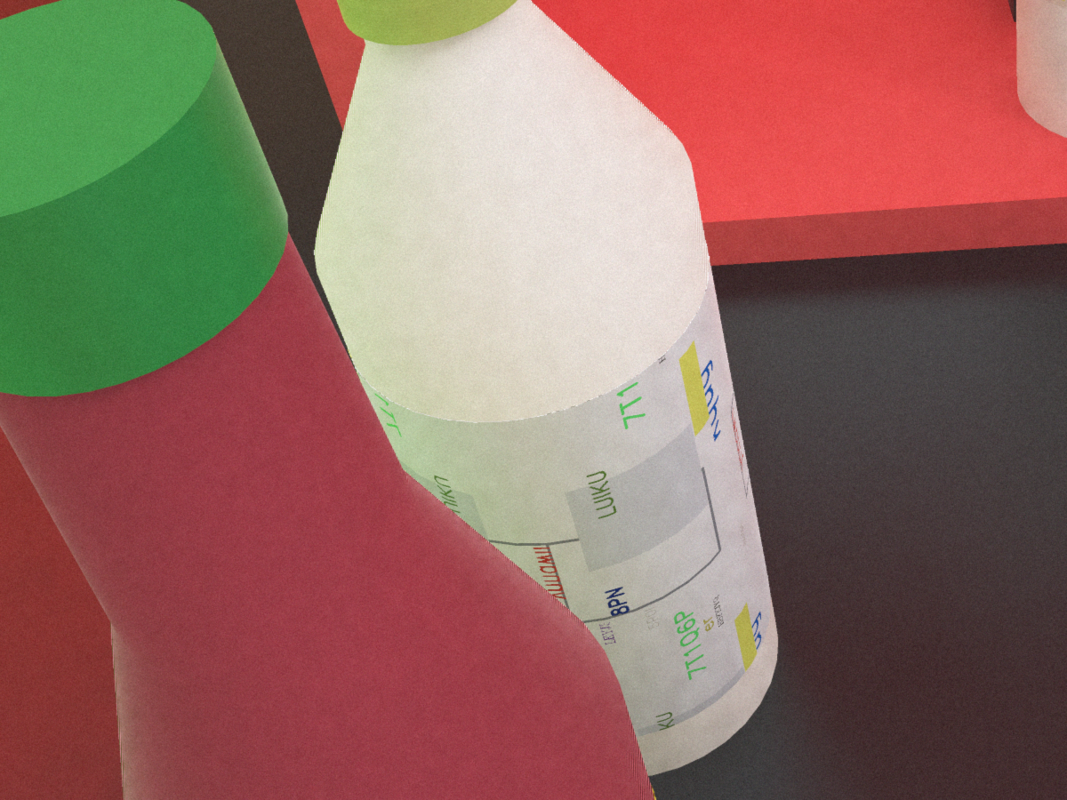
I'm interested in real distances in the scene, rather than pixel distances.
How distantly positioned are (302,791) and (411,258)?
0.114m

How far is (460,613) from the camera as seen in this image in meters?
0.158

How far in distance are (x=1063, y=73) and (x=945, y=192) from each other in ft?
0.139

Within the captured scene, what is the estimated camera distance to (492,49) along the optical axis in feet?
0.783

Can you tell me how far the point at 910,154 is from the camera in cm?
43.9

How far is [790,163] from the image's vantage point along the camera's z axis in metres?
0.447

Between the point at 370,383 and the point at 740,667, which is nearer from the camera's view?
the point at 370,383

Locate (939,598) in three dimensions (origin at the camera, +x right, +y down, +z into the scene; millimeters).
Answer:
(90, 44, 352)

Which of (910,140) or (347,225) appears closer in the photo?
(347,225)

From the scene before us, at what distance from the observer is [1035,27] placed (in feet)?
1.366

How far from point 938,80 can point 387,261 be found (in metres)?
0.260

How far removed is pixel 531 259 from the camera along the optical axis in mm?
246

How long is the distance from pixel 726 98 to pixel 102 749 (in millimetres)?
910

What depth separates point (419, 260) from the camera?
0.249 metres

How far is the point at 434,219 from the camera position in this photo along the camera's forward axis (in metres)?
0.246

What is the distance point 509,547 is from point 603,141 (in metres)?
0.078

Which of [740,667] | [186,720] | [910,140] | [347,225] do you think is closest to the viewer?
[186,720]

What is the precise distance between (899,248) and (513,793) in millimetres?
301

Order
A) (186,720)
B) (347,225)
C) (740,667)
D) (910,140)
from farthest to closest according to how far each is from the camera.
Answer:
(910,140) > (740,667) > (347,225) > (186,720)

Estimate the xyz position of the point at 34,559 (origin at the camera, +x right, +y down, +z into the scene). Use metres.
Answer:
(-0.433, 0.139, 1.383)

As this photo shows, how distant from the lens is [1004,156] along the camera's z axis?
1.408ft

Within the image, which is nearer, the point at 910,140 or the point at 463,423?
the point at 463,423

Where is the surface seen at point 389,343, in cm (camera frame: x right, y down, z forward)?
(-2.3, -0.9, 25.7)
